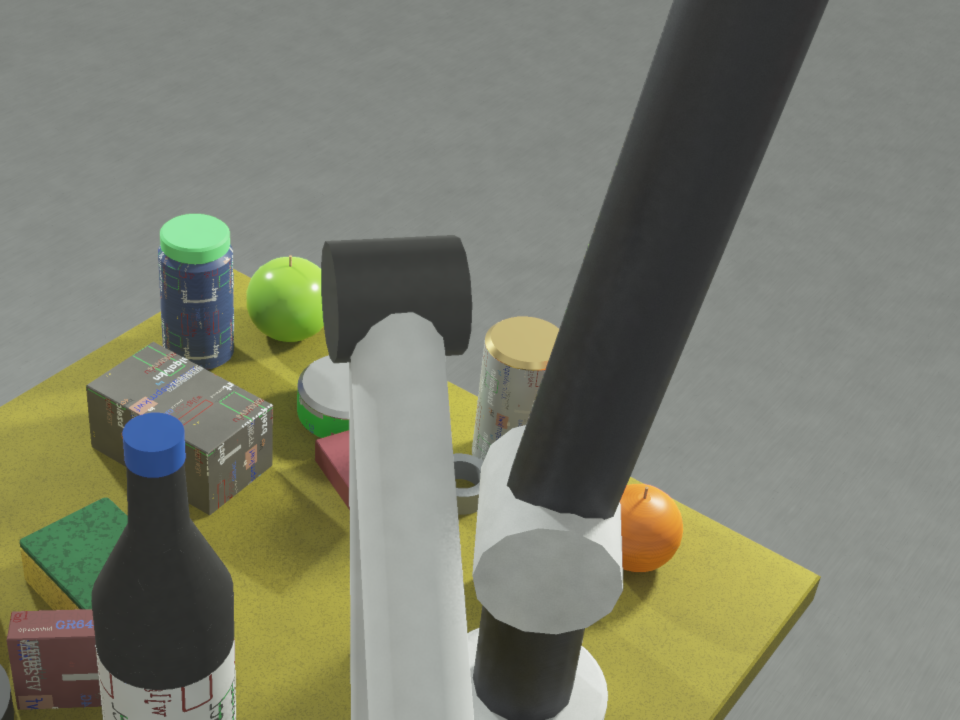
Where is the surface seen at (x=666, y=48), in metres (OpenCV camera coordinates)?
(0.086, -0.144, 0.673)

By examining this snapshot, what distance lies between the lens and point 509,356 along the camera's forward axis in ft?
3.599

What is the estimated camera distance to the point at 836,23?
3.696m

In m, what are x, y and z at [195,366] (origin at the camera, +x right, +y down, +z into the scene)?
(-0.223, 0.005, 1.146)

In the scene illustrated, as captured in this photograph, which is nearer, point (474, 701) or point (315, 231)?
point (474, 701)

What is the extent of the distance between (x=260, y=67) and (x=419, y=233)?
2.379ft

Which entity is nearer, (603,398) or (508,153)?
(603,398)

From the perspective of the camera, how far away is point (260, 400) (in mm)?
1120

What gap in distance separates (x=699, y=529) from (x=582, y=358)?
0.418 metres

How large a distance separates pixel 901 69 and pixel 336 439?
2.725m

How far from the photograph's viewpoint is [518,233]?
2780 mm

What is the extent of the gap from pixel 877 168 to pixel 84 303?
1.675 m

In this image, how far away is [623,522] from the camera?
3.498ft

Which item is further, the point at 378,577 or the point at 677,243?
the point at 677,243

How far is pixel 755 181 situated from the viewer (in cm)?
302.1

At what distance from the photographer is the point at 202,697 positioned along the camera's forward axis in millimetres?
805

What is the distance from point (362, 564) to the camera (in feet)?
1.992
